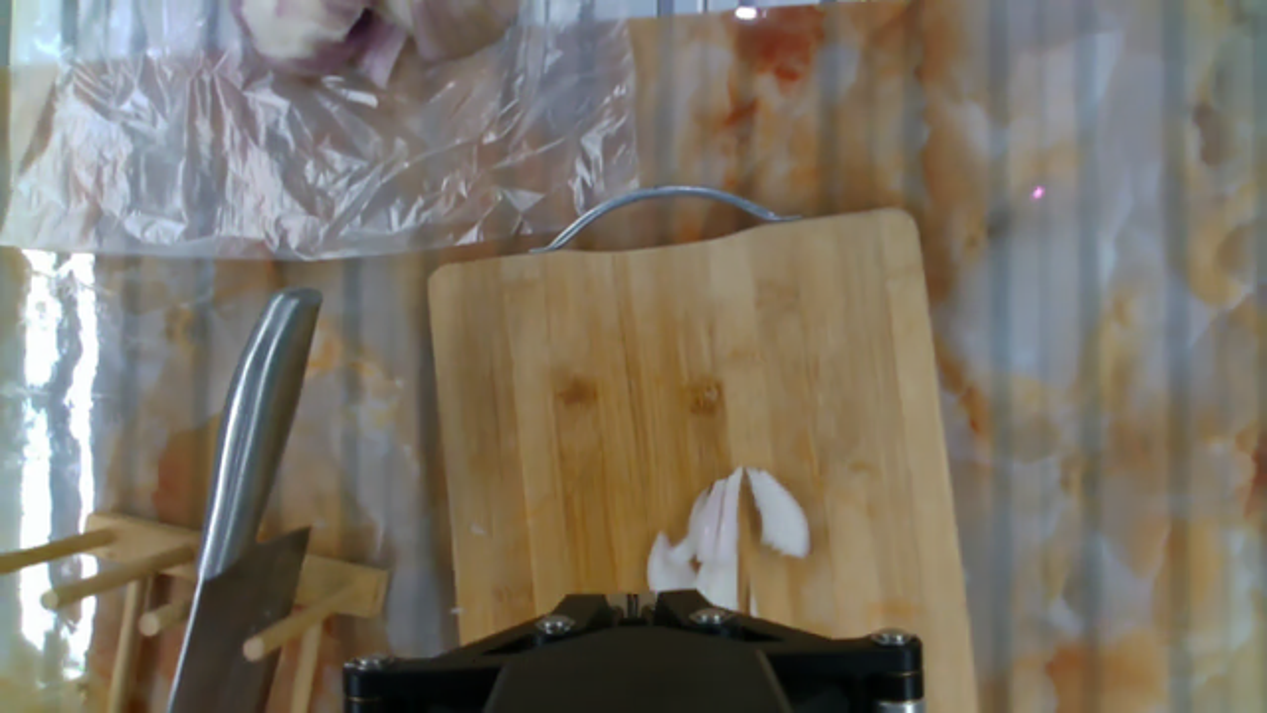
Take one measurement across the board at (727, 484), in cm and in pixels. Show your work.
True size ≈ 23.5 cm
Opposite edges: (452, 519), (945, 458)
Size in pixels = √((945 − 452)² + (519 − 458)²) = 497 px
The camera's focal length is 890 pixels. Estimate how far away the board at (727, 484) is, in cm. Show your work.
Depth = focal length × true size / size in pixels = 890 × 23.5 / 497 = 42.1 cm
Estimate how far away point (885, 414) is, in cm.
41.5
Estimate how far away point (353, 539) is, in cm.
45.8
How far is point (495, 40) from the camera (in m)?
0.454
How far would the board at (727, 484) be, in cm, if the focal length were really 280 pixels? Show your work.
Depth = focal length × true size / size in pixels = 280 × 23.5 / 497 = 13.2 cm
